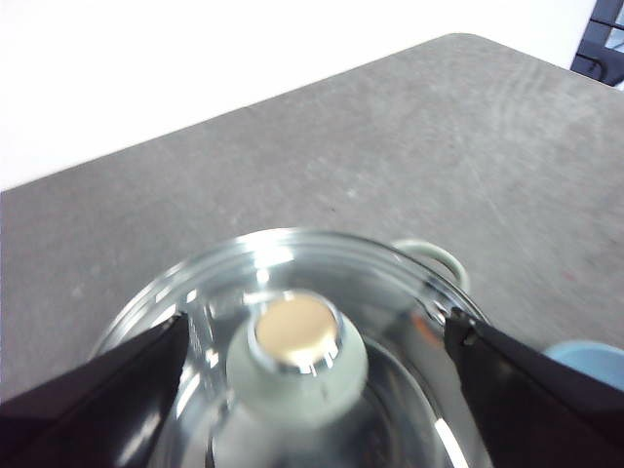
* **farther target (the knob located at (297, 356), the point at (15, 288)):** The point at (15, 288).
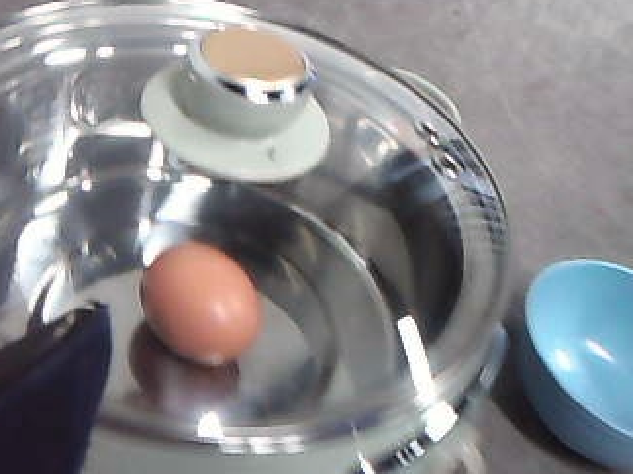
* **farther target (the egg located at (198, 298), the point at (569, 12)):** The point at (569, 12).
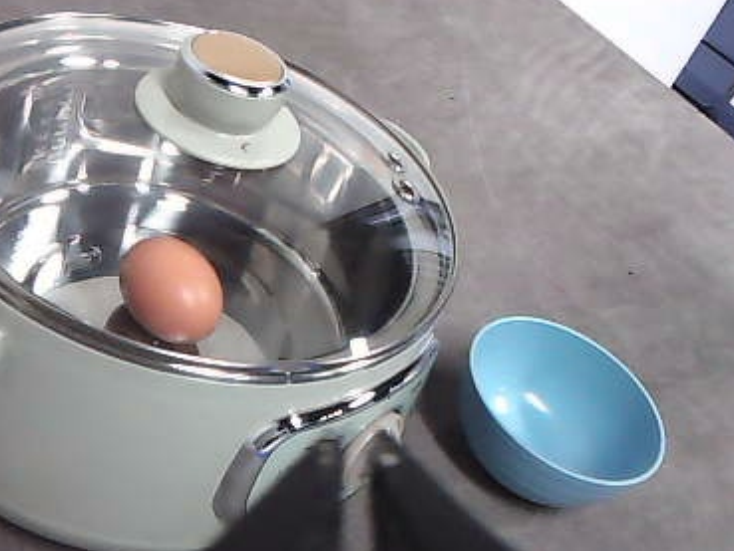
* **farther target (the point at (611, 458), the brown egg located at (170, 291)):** The point at (611, 458).
